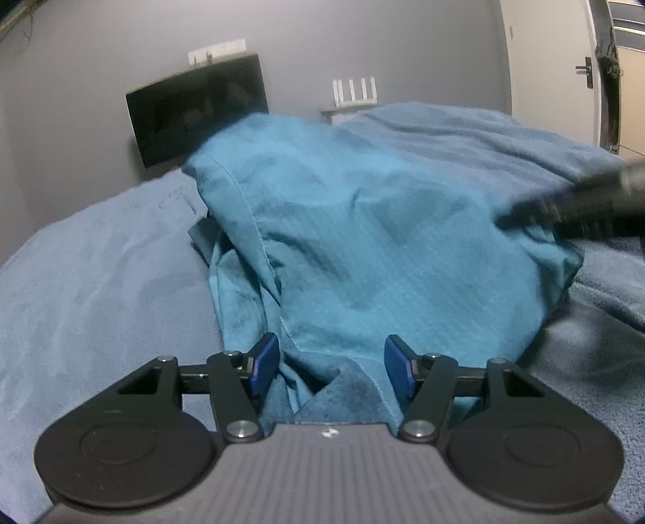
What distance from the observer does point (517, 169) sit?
0.37m

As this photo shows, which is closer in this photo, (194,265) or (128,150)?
(194,265)

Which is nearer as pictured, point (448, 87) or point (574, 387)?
point (574, 387)

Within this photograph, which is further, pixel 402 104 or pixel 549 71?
pixel 549 71

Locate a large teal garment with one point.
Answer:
(383, 242)

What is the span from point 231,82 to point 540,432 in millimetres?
1679

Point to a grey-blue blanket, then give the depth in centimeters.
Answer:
(101, 282), 27.3 centimeters

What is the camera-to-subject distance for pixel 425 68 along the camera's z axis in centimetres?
158.2

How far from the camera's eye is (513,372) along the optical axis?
0.08m

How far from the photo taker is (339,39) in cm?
139.6

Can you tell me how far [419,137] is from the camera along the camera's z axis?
0.58 m

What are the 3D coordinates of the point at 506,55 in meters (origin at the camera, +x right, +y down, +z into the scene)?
(1.428, -1.734, 1.633)

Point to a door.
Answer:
[556,61]

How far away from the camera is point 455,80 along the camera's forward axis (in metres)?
1.66

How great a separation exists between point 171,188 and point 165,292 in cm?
43.2

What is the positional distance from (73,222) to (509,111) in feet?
9.09

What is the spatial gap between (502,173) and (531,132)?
31.6 cm

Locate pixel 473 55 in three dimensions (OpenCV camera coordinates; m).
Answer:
(1.053, -1.581, 1.589)

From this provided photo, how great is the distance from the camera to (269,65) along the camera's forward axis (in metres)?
1.40

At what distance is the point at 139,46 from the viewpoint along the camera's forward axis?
3.676 ft
